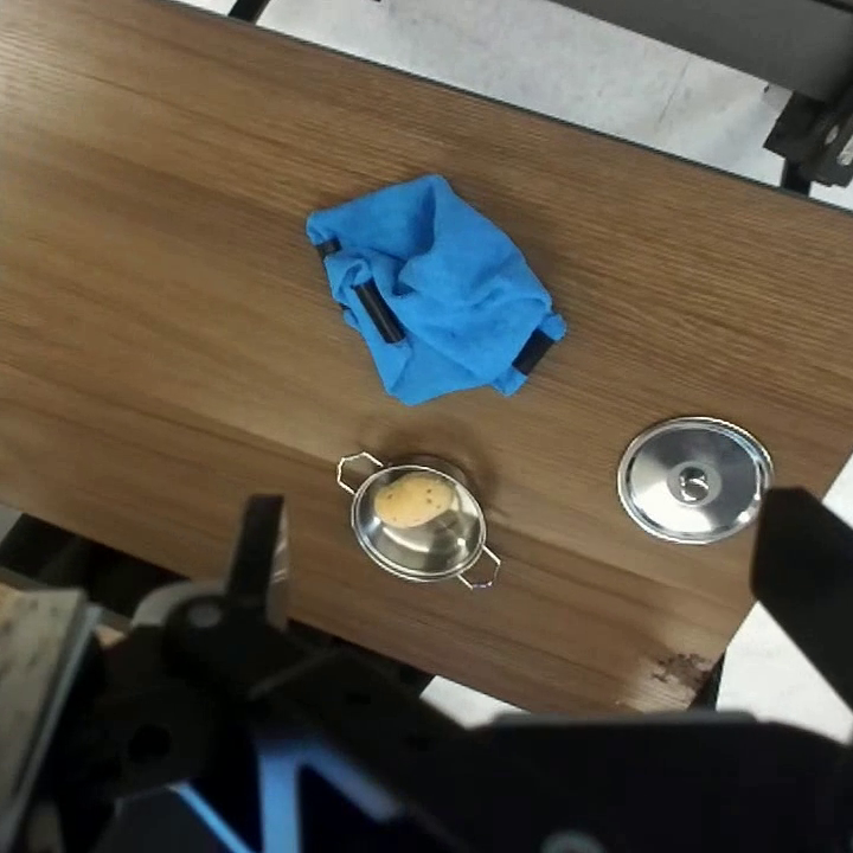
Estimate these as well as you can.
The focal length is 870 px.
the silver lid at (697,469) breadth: 10 cm
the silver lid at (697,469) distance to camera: 59 cm
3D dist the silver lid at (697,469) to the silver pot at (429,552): 20 cm
